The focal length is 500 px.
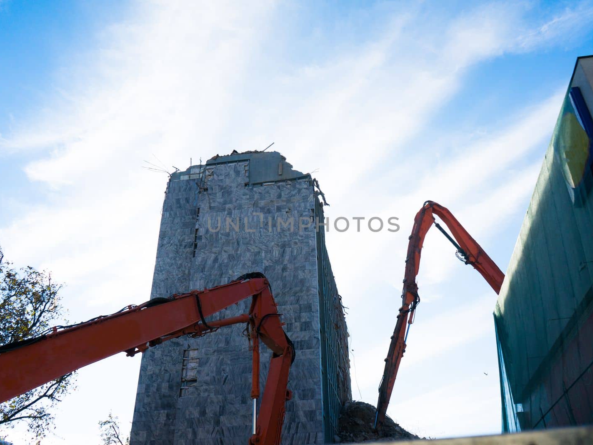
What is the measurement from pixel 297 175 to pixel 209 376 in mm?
9583

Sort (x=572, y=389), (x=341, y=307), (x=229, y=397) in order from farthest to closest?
(x=341, y=307) > (x=229, y=397) > (x=572, y=389)

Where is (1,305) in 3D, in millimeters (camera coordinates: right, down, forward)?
(-11497, 3236, 19753)

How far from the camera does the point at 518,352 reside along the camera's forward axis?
14.8m

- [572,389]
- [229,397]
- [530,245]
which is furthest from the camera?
[229,397]

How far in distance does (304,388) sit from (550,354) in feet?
28.3

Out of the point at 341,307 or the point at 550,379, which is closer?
the point at 550,379

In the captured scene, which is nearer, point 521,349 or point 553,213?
point 553,213

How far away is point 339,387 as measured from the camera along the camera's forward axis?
23.0 metres

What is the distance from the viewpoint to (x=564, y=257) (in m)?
10.4

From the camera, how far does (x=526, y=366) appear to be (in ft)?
45.3

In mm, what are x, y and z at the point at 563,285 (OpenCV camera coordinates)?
(5603, 1321, 10493)

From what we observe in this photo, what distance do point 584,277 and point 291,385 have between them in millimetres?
11103

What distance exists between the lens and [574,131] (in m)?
10.3

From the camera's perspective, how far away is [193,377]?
18.9 m

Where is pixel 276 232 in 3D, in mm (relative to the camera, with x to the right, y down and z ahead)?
(-872, 426, 21417)

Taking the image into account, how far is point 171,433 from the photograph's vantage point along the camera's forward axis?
18.0m

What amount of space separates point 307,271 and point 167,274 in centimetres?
614

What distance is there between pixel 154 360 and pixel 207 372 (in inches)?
94.4

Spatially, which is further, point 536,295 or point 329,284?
point 329,284

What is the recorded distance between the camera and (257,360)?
11.3m

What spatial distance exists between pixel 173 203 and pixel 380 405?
41.7ft

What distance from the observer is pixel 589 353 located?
9.70 meters
